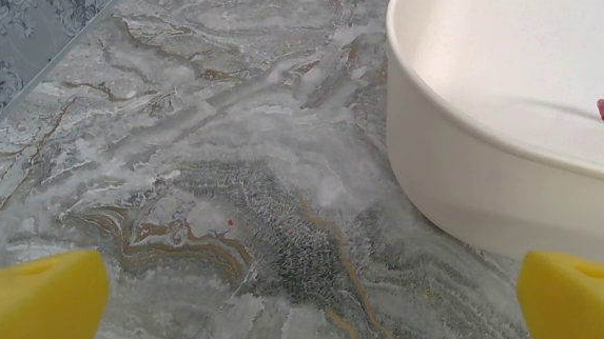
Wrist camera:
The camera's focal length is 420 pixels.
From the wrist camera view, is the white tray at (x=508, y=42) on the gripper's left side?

No.

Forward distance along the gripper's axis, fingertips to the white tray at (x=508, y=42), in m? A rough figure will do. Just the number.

0.16

